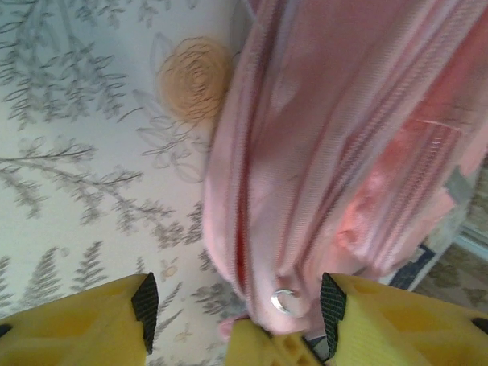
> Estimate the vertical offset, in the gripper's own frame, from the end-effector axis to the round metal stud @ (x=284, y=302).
2.1 inches down
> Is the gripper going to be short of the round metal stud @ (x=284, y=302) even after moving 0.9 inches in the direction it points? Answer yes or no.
yes
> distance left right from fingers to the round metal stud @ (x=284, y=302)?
0.9 inches right
